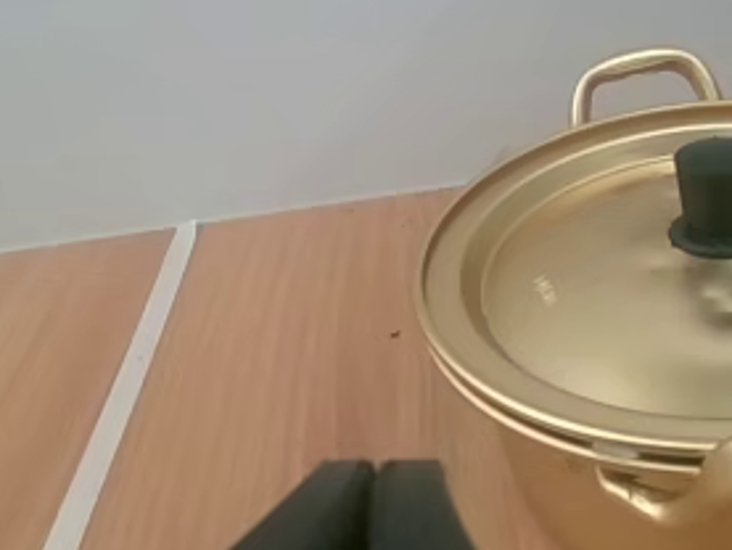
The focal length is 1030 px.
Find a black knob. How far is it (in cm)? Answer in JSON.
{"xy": [720, 170], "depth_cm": 26.4}
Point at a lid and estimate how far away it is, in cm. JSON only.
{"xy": [619, 302], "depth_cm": 26.6}
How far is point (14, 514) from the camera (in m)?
0.342
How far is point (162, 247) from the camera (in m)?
0.491
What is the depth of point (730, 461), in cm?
19.9
